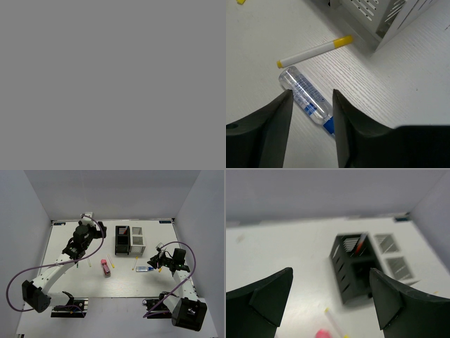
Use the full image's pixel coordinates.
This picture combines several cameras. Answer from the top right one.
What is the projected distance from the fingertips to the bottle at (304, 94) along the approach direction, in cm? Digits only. 5.8
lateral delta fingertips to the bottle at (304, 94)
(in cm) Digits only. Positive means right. -1.7
